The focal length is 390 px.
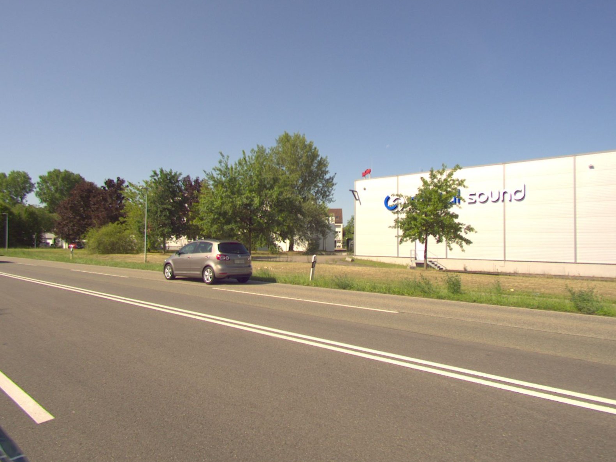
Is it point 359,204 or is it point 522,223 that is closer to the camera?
point 522,223

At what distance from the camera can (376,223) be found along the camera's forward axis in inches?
1662

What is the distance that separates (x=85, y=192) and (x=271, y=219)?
42.0 m

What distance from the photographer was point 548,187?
3235 cm

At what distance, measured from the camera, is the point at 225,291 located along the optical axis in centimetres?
1154

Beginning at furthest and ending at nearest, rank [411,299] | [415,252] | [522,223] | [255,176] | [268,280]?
[415,252] → [522,223] → [255,176] → [268,280] → [411,299]

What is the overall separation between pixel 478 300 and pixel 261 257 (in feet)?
20.8

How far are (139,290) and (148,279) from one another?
191 inches

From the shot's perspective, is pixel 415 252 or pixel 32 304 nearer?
pixel 32 304

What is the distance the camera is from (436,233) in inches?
789

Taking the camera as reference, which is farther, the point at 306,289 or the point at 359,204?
the point at 359,204

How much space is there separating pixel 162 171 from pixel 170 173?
0.86m

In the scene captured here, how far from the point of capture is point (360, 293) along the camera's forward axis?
39.5 feet

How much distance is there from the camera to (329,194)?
56.5 m

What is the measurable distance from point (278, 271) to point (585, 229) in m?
28.7

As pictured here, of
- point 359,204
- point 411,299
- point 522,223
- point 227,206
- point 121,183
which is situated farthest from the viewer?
point 121,183

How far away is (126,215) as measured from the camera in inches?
1930

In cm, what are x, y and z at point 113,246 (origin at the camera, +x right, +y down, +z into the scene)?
(-1979, 157, 3861)

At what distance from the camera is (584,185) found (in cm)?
3093

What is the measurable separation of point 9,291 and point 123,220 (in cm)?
4015

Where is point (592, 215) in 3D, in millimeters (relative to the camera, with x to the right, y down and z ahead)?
(21686, -1119, 30533)

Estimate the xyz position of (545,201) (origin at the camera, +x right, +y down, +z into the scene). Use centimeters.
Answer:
(1935, -238, 3245)

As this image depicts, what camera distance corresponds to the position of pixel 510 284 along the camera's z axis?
47.0ft
